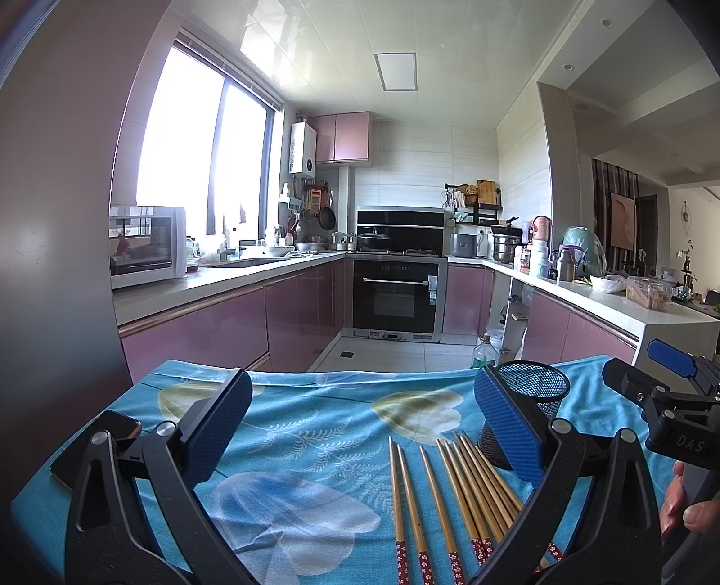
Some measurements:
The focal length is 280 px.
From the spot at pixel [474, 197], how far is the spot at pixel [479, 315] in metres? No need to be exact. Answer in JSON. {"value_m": 1.2}
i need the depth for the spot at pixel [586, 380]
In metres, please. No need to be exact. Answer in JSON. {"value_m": 0.4}
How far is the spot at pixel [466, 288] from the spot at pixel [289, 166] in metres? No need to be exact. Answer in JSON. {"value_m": 2.0}
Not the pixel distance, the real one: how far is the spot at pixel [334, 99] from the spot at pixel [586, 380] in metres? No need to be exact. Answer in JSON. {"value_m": 2.8}
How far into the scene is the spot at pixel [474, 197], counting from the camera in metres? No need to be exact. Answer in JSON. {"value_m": 2.6}
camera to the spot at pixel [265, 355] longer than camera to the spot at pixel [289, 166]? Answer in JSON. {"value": false}
